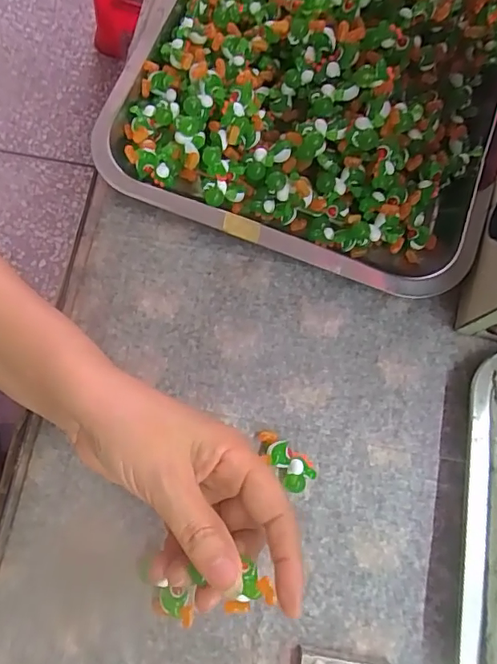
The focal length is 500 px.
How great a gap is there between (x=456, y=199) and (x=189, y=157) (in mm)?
189

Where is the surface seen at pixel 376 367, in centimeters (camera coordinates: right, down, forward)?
(8.2, 2.3, 33.5)

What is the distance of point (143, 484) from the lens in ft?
0.725

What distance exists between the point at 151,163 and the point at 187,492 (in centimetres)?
22.0

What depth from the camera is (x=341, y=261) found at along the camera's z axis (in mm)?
324

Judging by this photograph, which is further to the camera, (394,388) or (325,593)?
(394,388)

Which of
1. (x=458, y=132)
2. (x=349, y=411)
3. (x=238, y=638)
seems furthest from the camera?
(x=458, y=132)

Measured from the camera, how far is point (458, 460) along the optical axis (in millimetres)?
324

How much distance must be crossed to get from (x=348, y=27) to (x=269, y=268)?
0.159 m

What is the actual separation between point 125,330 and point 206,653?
19.3 cm

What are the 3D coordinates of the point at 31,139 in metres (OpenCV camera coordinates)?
(-0.543, -0.482, 1.204)

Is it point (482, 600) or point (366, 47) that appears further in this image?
point (366, 47)

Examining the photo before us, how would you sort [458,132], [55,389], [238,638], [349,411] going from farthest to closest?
1. [458,132]
2. [349,411]
3. [238,638]
4. [55,389]

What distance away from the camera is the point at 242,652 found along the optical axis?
0.284m

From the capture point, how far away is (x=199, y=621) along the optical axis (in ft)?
0.935

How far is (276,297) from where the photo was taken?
33.9 cm

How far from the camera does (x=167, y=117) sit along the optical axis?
0.341m

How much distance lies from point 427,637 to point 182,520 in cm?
17.9

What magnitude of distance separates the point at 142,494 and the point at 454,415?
0.688ft

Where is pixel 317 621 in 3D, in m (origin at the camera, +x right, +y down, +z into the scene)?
(0.038, 0.165, 0.292)

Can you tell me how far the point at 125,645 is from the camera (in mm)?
277

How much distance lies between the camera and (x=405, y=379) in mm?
334
